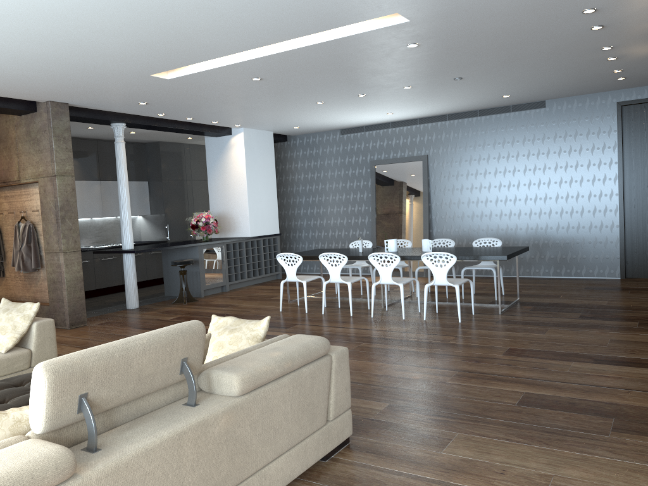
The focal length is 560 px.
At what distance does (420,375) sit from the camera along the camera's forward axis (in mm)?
4612

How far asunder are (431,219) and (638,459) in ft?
25.7

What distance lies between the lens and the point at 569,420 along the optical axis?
353 cm

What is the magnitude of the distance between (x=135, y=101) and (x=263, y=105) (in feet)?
6.09

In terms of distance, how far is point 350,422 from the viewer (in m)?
3.36

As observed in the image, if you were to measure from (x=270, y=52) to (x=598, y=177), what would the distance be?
610cm

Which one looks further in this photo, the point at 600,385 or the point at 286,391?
the point at 600,385

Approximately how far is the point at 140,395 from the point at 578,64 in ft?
21.8

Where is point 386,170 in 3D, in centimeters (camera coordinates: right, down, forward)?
(122, -142, 1101)

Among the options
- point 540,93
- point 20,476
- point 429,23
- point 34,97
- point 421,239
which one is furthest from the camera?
point 421,239

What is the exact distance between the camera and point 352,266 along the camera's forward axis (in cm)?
900

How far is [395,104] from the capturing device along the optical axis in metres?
8.96

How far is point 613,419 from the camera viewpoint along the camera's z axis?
3.50m

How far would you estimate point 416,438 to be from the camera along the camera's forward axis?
339 cm

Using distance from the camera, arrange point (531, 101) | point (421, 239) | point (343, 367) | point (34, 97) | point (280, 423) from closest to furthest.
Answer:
point (280, 423) → point (343, 367) → point (34, 97) → point (531, 101) → point (421, 239)

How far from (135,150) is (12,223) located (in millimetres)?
3976

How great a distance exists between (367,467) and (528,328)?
3.56 m

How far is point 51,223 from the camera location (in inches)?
293

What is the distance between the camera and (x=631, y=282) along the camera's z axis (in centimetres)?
861

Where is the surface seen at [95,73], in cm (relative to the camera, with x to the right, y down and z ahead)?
(-245, -182, 602)

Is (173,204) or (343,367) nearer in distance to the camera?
(343,367)

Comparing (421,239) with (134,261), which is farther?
(421,239)

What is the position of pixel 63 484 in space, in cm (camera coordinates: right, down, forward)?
(-84, 78, 180)
